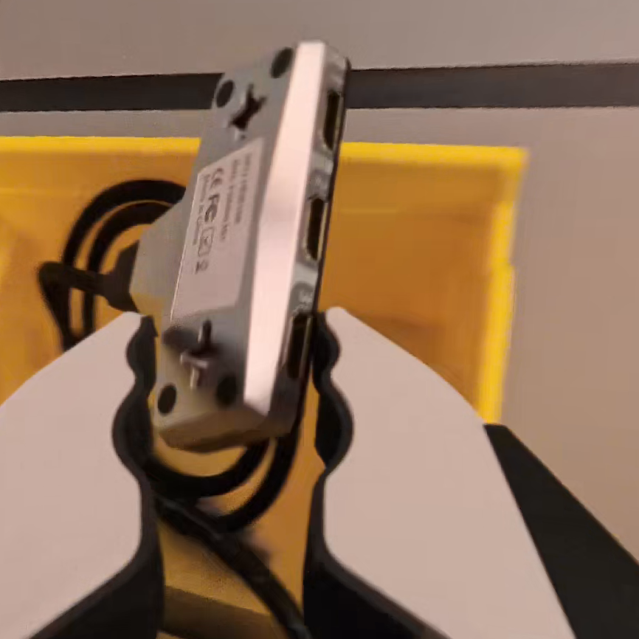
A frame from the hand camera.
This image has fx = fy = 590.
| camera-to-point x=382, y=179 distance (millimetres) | 184 |
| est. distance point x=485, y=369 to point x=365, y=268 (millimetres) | 88 |
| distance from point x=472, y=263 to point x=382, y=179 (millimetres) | 39 |
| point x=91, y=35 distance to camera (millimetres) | 361 |
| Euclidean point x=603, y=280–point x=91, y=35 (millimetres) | 317 |
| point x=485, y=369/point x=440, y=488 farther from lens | point x=485, y=369 |
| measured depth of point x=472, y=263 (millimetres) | 194 |
